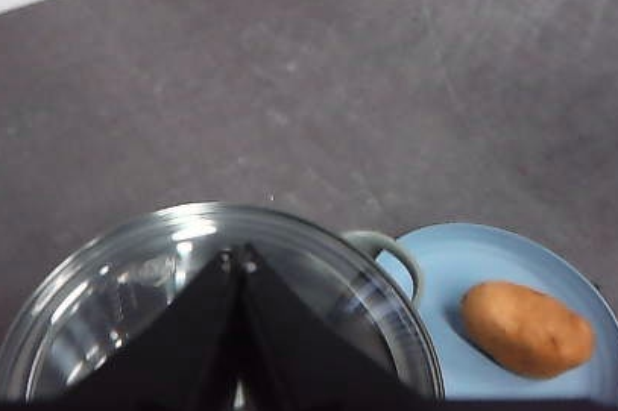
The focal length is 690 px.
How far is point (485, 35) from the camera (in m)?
0.831
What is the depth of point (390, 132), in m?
0.714
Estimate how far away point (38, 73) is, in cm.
76.7
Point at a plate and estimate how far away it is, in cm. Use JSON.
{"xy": [453, 264], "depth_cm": 59.4}
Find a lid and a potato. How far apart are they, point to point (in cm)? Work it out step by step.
Lid: pixel (120, 287), depth ≈ 45.0 cm
Potato: pixel (527, 329), depth ≈ 49.5 cm
Gap in the image plane ≈ 28.6 cm
Depth gap = 49.5 - 45.0 = 4.5 cm
Total distance = √(gap in the image plane² + depth gap²) = √(28.6² + 4.5²) = 29.0 cm
